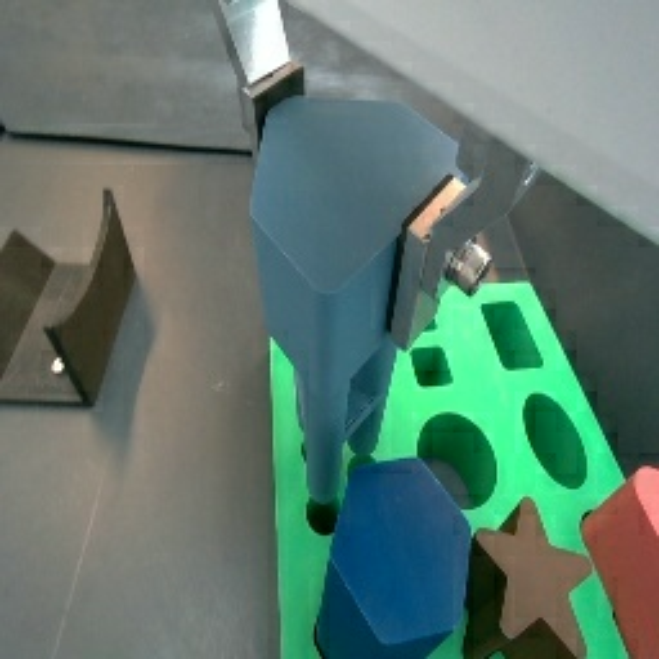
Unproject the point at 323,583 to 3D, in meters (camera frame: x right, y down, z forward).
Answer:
(0.001, 0.106, 0.222)

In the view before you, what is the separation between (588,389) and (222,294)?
13.27 inches

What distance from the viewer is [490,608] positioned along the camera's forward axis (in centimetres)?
18.9

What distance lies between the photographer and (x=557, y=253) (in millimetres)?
396

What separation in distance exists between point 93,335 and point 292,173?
26.9cm

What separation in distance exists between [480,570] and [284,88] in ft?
0.609

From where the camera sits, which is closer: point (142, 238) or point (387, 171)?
point (387, 171)

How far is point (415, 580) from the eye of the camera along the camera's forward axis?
13.0cm

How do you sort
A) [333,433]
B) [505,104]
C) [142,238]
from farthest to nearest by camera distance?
[142,238] → [333,433] → [505,104]

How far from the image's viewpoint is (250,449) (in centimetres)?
31.4

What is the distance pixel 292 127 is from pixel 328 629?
0.501 feet

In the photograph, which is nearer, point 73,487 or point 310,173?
point 310,173

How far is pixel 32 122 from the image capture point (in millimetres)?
501

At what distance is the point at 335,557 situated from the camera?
0.133 metres

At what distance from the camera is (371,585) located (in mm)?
129

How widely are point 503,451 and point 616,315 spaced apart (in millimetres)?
148

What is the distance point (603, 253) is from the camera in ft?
1.120

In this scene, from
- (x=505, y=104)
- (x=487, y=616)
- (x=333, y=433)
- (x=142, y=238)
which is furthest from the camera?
(x=142, y=238)

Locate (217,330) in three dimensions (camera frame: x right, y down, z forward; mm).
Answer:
(-96, 1, 370)

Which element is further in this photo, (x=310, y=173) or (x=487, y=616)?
(x=487, y=616)

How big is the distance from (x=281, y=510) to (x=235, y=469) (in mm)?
76

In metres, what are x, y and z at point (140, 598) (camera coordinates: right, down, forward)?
(-0.118, 0.131, 0.258)

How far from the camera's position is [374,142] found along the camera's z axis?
12.8 centimetres
